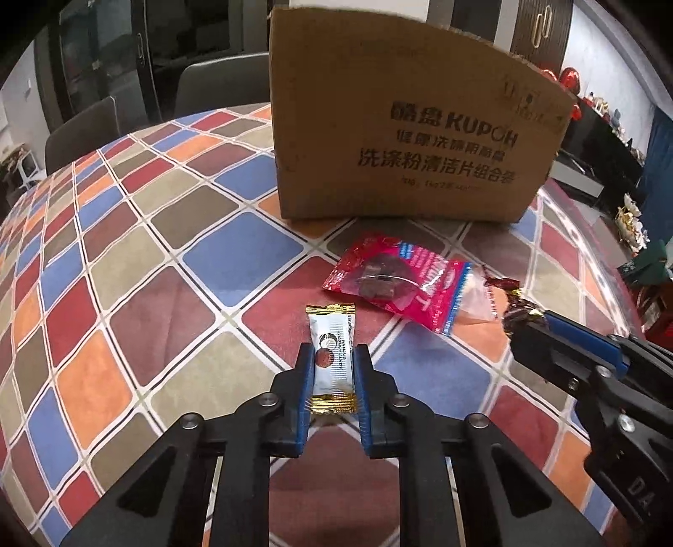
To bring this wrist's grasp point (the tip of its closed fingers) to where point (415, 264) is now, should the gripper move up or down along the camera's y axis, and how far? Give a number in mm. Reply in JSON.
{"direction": "up", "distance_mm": 47}

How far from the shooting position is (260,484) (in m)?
0.048

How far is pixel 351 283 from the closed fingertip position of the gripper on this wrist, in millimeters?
43

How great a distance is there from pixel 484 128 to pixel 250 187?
0.658 feet

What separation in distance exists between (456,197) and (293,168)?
126 mm

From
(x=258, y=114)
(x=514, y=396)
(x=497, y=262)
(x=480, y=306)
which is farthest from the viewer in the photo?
(x=258, y=114)

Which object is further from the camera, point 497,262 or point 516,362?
point 497,262

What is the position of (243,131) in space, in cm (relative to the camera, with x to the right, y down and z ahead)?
(-12.7, -21.9, 30.3)

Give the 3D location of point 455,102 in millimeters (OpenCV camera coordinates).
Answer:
(73, -111, 114)

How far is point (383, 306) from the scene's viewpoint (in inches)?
5.82

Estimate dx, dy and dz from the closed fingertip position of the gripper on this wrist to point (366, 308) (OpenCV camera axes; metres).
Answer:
(0.020, -0.021, 0.023)

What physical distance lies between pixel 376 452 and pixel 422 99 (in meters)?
0.169

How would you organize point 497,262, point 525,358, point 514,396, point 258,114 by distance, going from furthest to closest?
point 258,114
point 497,262
point 514,396
point 525,358

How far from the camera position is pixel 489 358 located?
0.137m

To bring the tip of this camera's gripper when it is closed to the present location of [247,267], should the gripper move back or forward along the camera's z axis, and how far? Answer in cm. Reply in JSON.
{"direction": "forward", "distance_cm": 3.6}

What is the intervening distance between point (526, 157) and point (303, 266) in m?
0.195

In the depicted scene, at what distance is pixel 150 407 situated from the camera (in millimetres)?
108

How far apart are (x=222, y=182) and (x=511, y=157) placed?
25.8cm

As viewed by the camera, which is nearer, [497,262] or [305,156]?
[305,156]

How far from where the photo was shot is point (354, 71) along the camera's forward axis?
0.100 meters

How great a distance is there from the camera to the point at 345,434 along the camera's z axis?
113 mm

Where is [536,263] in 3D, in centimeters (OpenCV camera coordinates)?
(19.1, -2.1, 18.8)

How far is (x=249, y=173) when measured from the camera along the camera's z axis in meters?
0.233

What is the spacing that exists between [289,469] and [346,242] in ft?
0.487

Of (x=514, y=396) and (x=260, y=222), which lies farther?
(x=260, y=222)

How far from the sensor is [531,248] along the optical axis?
199mm

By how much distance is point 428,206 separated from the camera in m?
0.187
